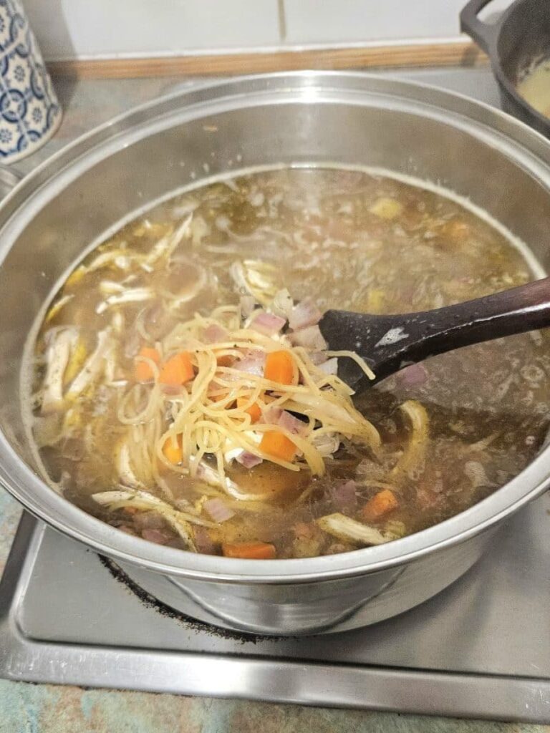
The distance from the camera to the orange carrot slice at (249, 550) comes out to 36.3 cm.
From the lens, the spot at (322, 383) is about 39.6 cm away.
Of the spot at (420, 444) and the spot at (331, 206), the one sitting further away is the spot at (331, 206).
The range from the camera to the spot at (202, 137) is 48.9 cm.
